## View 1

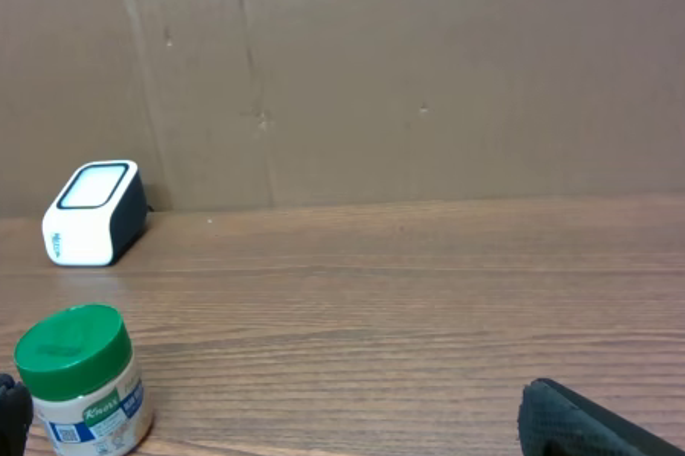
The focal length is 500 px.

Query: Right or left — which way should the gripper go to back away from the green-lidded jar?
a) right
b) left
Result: a)
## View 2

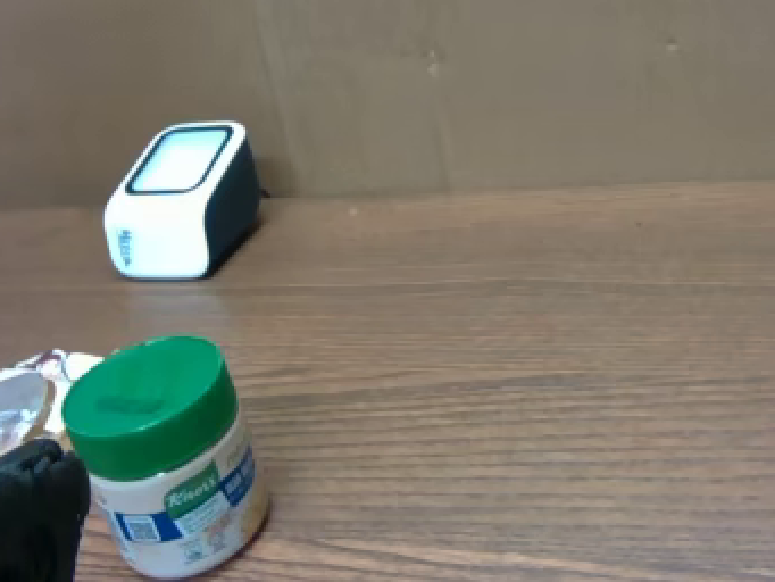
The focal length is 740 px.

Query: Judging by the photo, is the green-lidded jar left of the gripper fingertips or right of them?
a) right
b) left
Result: b)
